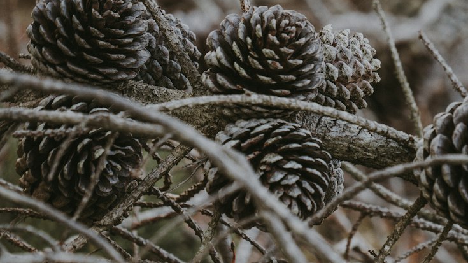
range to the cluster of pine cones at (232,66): 0.583 meters.
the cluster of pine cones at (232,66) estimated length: 0.197 meters.
